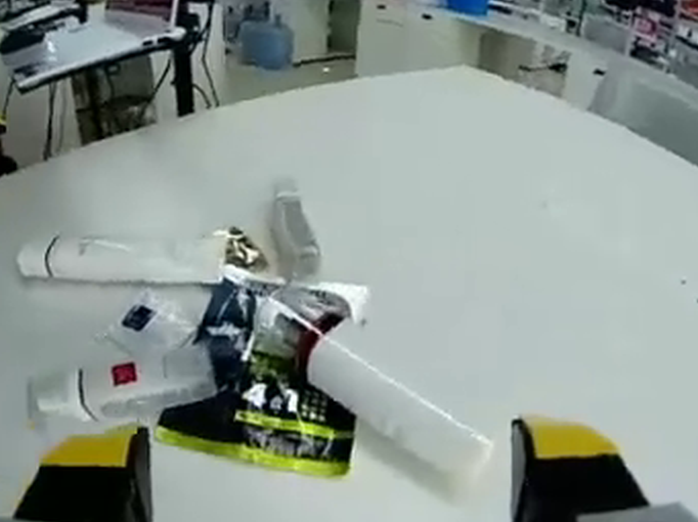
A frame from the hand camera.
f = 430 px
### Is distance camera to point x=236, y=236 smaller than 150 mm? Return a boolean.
false

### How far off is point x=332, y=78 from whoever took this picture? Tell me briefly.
The distance from the camera to point x=332, y=78 is 3260 mm.

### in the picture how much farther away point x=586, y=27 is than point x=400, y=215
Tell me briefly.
Behind point x=400, y=215, at a greater camera distance, sits point x=586, y=27, by 2322 mm.

